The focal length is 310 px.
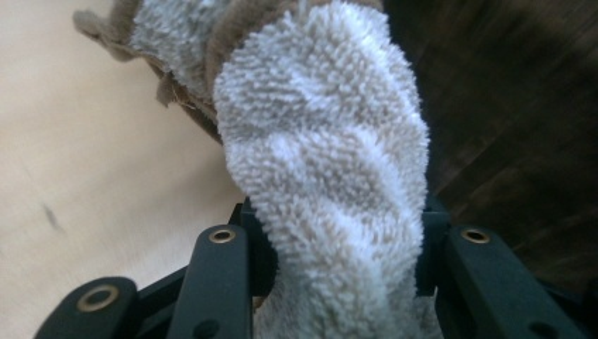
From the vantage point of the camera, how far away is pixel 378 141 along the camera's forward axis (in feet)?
0.230

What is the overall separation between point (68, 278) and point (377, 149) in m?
0.139

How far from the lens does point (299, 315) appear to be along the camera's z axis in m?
0.072

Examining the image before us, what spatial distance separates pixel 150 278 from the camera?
134 millimetres

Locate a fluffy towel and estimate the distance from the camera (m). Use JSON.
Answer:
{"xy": [332, 184], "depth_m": 0.071}

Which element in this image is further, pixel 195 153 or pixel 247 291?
pixel 195 153

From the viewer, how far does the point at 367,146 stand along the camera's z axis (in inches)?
2.73

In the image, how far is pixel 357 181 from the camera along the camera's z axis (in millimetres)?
70

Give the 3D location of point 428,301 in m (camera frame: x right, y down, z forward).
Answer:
(0.033, 0.034, 0.078)

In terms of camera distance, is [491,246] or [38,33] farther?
[38,33]

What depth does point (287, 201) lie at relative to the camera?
0.074m

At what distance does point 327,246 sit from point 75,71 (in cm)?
19.7

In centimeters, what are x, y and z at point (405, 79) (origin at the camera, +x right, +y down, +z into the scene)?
(2.5, -2.1, 7.1)

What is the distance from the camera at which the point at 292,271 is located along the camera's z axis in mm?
73

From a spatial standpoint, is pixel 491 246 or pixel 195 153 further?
pixel 195 153

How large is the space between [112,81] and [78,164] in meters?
0.059

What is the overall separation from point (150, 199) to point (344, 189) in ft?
0.383

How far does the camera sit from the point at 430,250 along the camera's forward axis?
77mm
